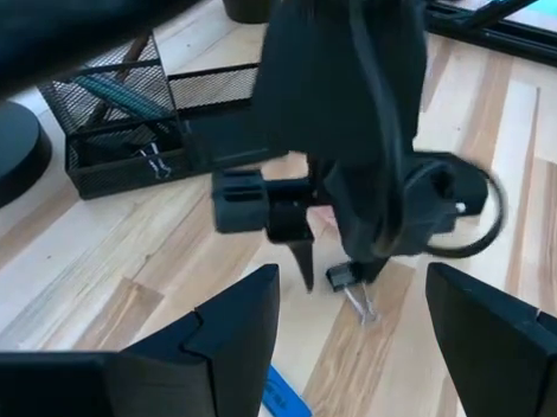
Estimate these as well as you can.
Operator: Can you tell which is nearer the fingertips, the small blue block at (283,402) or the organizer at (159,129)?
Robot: the small blue block
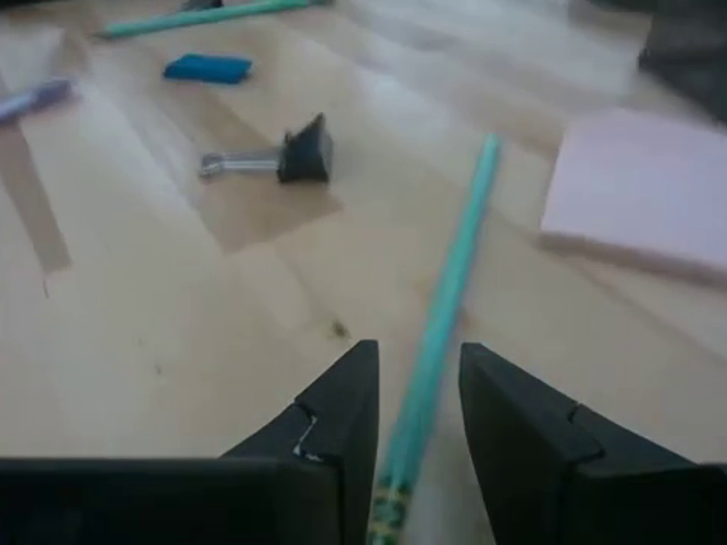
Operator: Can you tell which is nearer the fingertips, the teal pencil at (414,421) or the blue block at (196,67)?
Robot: the teal pencil
